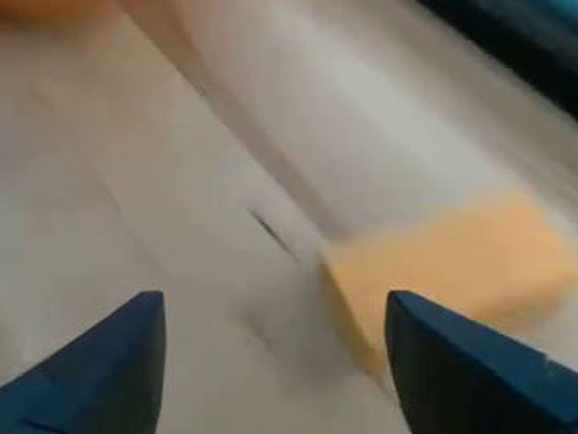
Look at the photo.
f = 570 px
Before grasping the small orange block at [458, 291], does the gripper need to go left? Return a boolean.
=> False
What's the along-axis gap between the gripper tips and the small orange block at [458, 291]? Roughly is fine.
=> 3 centimetres.
